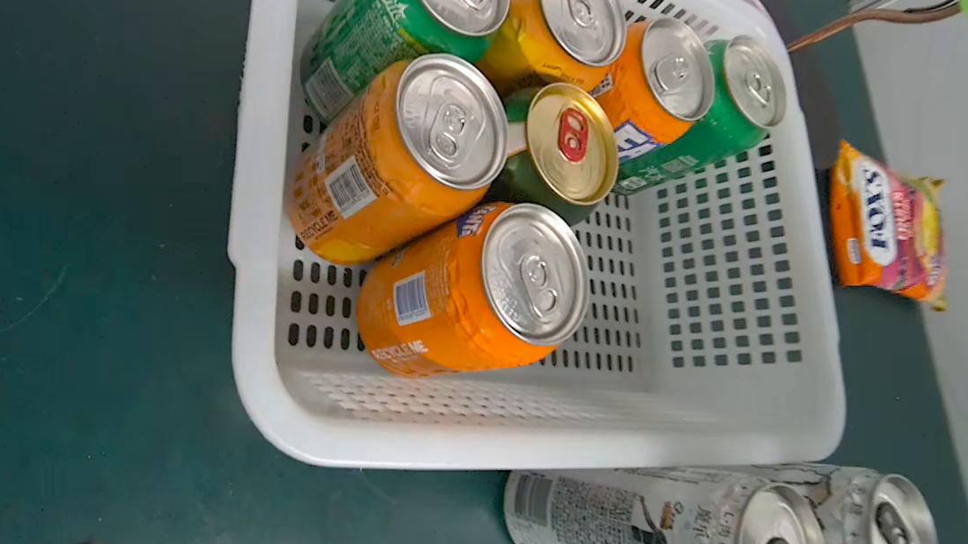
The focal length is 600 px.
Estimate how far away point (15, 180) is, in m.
0.267
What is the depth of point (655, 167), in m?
0.371
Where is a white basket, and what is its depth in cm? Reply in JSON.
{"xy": [661, 388], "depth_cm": 40.3}
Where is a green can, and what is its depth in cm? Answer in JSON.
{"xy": [423, 0], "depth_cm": 24.0}
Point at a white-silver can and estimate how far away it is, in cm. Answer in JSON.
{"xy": [614, 525], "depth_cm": 26.8}
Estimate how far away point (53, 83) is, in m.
0.283
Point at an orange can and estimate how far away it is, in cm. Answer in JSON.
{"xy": [471, 303], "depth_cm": 23.0}
